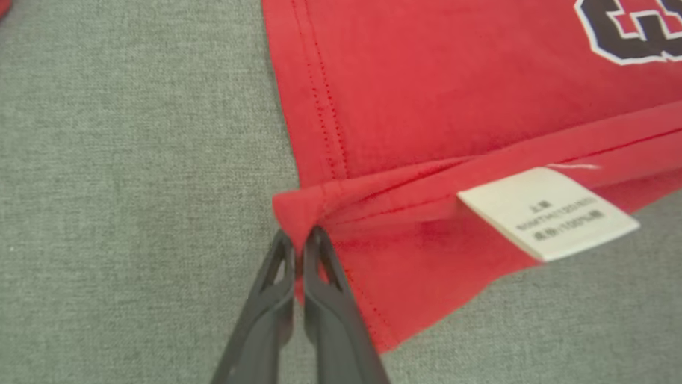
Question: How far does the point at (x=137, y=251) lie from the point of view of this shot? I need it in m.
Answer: Approximately 0.111 m

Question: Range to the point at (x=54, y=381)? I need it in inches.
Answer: Approximately 3.9 in

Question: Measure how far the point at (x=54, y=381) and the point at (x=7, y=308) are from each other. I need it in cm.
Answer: Approximately 2.8 cm

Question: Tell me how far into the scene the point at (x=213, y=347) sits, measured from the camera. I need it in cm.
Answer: Approximately 11.1 cm

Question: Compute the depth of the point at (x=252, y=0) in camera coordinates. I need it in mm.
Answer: Approximately 139 mm

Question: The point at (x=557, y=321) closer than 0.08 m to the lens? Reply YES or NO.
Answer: NO

